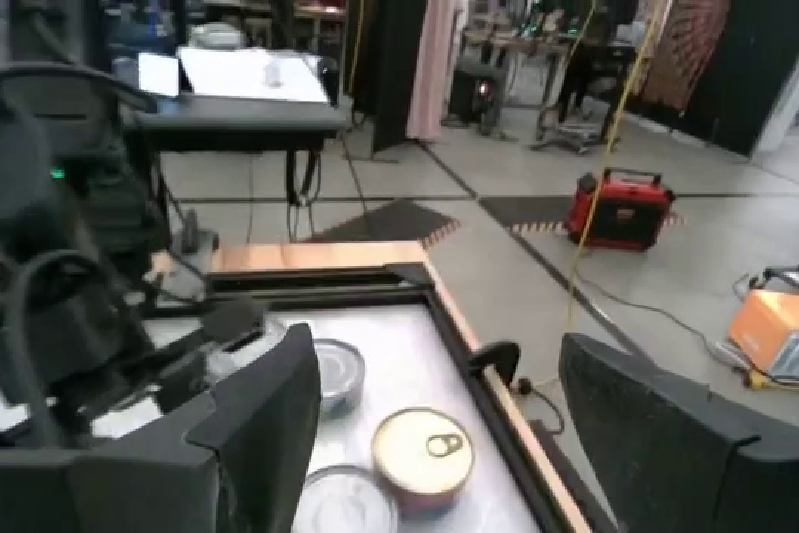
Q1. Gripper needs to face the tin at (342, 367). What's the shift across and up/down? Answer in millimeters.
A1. 70 mm to the left, then 210 mm down.

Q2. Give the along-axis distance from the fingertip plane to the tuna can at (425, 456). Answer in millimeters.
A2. 219 mm.

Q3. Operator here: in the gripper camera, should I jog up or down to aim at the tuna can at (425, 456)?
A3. Down.

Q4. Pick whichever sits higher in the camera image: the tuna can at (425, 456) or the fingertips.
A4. The fingertips.

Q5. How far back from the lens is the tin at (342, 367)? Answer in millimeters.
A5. 486 mm.

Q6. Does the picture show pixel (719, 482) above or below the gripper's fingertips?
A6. Below.

